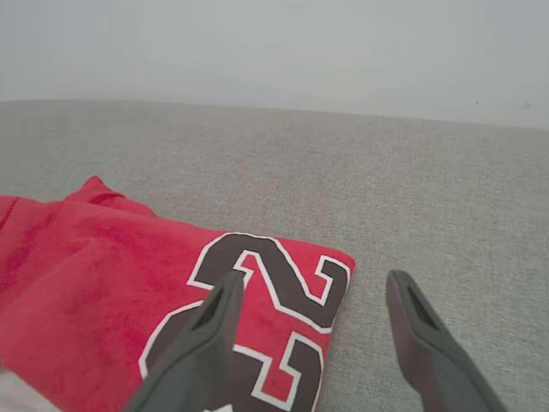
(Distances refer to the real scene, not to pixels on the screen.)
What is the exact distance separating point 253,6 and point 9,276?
0.482m

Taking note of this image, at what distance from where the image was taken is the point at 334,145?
32.9 centimetres

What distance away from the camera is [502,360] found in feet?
0.507

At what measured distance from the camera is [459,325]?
0.171 meters

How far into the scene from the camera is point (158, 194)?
297mm

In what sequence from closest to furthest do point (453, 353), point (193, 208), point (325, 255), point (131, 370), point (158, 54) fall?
point (453, 353), point (131, 370), point (325, 255), point (193, 208), point (158, 54)

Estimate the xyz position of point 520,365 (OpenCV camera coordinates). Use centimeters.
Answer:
(11.8, 7.6, 15.1)

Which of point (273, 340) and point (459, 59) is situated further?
point (459, 59)

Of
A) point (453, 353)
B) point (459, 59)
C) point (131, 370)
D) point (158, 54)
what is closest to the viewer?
point (453, 353)

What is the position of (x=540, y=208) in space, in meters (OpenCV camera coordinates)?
(0.185, 0.001, 0.230)

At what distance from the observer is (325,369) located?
0.166 m

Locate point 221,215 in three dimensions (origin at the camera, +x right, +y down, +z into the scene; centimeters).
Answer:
(-3.8, 0.8, 26.5)

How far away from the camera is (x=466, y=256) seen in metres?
0.205

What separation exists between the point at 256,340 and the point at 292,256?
5.0 cm

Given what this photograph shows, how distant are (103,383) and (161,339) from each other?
0.086 feet

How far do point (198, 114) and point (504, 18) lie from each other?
15.42 inches

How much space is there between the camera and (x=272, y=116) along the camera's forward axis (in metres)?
0.409

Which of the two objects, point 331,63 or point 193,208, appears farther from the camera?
point 331,63

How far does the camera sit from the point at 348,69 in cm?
53.8

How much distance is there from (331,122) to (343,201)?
0.485ft

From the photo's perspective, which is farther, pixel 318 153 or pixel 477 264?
pixel 318 153

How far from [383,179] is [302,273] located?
137mm

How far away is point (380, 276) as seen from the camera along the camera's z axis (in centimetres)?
20.2
